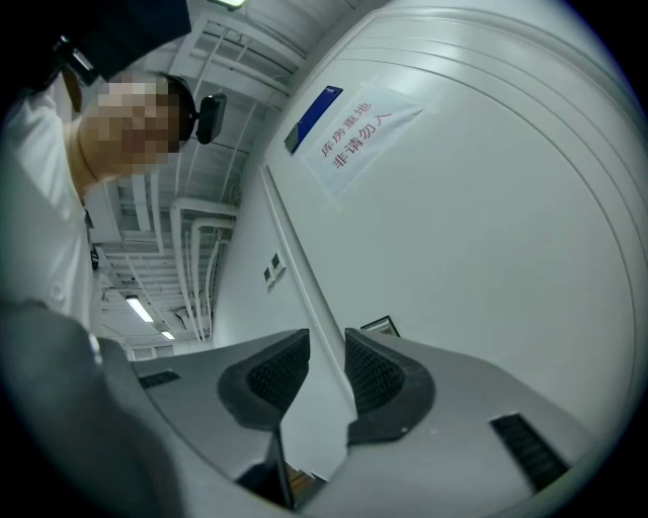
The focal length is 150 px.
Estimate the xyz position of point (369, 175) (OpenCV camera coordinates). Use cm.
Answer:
(8.0, -15.1, 25.8)

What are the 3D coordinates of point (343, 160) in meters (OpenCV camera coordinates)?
(0.039, -0.208, 0.296)

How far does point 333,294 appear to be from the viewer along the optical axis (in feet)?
1.065

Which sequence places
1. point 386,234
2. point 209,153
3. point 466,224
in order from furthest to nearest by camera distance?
point 209,153
point 386,234
point 466,224

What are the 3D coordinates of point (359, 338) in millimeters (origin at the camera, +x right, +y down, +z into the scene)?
(21, 51, 88)

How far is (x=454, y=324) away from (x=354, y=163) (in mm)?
326

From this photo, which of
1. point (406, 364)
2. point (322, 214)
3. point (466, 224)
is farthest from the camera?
point (322, 214)

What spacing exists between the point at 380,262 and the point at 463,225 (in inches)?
5.40

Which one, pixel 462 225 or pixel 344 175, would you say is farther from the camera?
pixel 344 175

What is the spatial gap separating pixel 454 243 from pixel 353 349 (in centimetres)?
19.0

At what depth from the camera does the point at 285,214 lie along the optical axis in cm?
49.2

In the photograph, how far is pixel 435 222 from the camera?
186mm

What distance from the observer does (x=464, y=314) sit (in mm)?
157

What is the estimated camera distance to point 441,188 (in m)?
0.175

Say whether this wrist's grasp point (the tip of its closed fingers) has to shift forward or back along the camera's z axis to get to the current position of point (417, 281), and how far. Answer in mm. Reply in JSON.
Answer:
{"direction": "forward", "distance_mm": 100}

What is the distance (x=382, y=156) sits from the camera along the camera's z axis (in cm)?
23.6

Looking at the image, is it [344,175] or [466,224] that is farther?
[344,175]

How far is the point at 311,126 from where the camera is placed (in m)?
0.366

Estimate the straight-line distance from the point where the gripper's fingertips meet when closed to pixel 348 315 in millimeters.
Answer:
208

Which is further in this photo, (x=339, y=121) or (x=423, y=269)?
(x=339, y=121)

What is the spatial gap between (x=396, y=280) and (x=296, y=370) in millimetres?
199

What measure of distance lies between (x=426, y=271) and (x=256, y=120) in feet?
3.323

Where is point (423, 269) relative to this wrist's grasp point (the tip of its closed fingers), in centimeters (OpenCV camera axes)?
(14.9, -3.5, 9.4)

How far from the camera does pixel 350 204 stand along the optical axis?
29.0 cm

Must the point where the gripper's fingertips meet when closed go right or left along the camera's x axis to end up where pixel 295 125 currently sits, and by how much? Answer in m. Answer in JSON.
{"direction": "left", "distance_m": 0.096}

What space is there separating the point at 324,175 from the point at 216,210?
0.796 metres

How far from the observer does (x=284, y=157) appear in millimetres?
468
